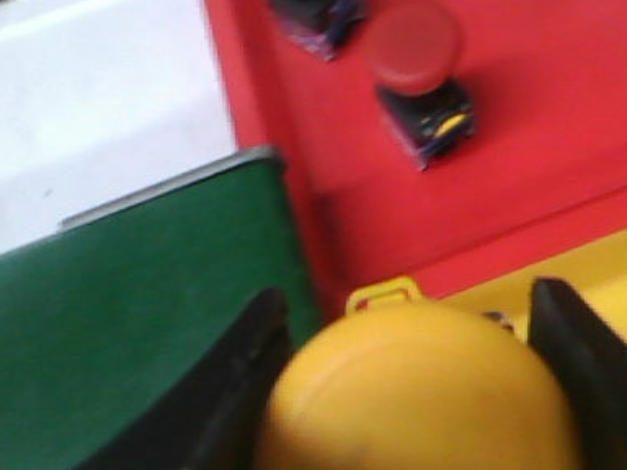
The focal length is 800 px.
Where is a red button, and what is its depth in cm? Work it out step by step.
Pixel: (413, 41)
Edge pixels: (366, 49), (459, 49)
Span in the image = 459 - 366 = 93 px
Real span ≈ 3.4 cm
Distance from the camera = focal length * real span / span in the image = 800 * 3.4 / 93 = 29.2 cm
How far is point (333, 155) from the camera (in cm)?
35.8
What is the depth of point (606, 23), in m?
0.374
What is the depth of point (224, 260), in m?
0.273
